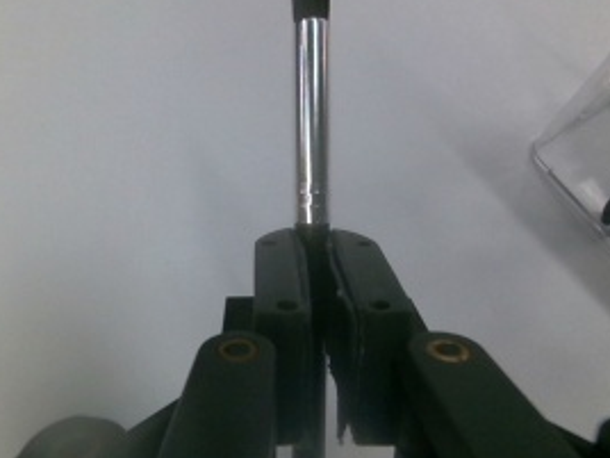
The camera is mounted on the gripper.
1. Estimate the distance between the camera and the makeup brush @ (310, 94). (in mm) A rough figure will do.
97
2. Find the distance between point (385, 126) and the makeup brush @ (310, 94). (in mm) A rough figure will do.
109
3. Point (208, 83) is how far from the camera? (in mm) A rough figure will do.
206
